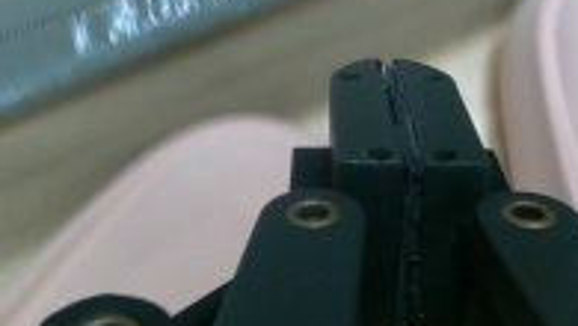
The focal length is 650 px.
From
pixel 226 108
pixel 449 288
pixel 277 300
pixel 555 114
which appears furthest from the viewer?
pixel 226 108

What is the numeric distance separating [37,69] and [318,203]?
6.27 inches

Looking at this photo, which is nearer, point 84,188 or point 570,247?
point 570,247

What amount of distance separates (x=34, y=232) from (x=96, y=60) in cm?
5.7

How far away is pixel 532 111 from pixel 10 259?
6.23 inches

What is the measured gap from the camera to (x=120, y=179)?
0.200m

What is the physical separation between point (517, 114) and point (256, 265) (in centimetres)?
15.2

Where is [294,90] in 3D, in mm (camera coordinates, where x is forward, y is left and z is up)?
(216, -2, 24)

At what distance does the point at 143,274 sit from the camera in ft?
0.587

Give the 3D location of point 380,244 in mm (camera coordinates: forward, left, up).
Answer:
(83, -12, -10)

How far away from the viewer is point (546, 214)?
7.5 cm

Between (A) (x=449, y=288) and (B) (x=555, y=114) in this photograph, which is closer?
(A) (x=449, y=288)

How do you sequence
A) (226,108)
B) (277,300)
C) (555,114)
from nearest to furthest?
(277,300) < (555,114) < (226,108)

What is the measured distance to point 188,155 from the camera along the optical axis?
179mm

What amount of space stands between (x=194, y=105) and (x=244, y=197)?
45 millimetres

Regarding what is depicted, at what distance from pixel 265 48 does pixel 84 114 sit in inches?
2.45

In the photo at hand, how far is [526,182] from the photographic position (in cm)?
19.0

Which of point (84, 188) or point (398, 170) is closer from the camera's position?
point (398, 170)

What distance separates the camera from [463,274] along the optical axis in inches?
3.22

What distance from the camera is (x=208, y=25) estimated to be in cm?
22.0

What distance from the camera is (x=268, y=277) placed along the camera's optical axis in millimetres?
66

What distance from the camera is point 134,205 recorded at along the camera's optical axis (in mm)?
180

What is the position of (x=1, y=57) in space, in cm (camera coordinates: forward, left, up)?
(21.2, 9.1, 3.4)
